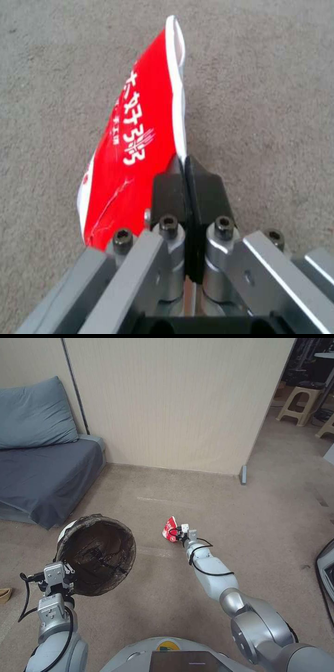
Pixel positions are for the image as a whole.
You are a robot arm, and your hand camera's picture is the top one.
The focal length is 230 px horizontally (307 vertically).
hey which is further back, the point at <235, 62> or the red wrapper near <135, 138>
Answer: The point at <235, 62>
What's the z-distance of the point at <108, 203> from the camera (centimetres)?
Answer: 15.5 cm
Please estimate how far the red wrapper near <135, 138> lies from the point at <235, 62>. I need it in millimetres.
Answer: 176 mm
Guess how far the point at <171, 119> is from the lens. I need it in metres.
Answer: 0.148 m
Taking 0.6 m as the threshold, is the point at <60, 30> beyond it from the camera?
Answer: No
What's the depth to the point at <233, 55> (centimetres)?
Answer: 28.0 cm
